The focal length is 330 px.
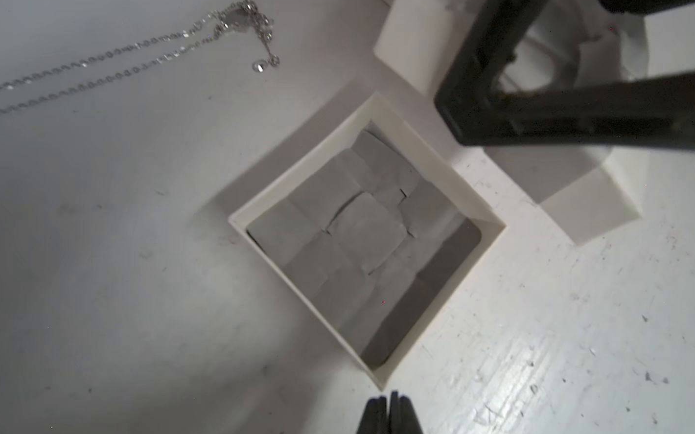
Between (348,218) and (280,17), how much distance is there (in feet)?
0.352

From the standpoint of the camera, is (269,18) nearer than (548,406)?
No

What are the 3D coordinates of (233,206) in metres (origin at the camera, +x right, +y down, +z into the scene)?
(-0.046, -0.004, 0.145)

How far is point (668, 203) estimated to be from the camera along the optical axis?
0.164 metres

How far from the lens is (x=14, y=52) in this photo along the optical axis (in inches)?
6.16

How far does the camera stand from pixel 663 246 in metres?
0.156

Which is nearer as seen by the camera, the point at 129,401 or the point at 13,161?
the point at 129,401

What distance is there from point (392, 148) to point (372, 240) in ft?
0.133

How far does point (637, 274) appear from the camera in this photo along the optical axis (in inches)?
5.94

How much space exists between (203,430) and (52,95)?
14.0 centimetres

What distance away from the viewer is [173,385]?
126 mm

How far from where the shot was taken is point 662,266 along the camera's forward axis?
0.153 m

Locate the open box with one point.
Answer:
(440,162)

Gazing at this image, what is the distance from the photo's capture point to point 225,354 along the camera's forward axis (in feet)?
0.425

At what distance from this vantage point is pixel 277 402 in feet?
0.413

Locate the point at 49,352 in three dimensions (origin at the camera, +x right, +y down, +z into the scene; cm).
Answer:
(-10.1, 4.4, 12.6)

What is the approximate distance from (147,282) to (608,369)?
0.656 ft
